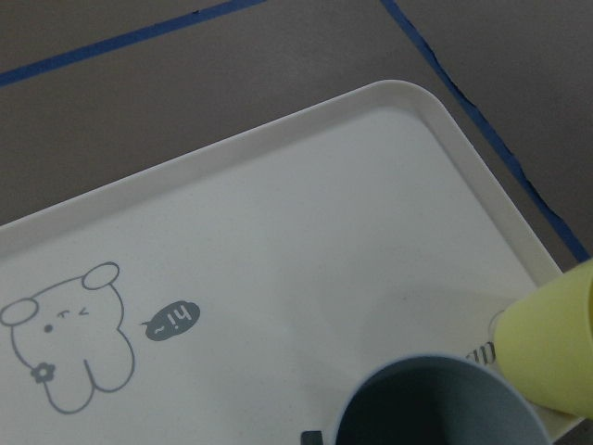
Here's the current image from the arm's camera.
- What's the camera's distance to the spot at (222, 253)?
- 23.8 cm
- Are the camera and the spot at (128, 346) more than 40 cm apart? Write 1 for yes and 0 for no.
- 0
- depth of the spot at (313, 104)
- 28.2 cm
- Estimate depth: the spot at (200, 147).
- 26.0 cm
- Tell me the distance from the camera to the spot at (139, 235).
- 23.5 cm
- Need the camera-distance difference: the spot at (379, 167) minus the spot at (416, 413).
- 5.7 cm
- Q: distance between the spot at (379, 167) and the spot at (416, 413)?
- 14.1 cm
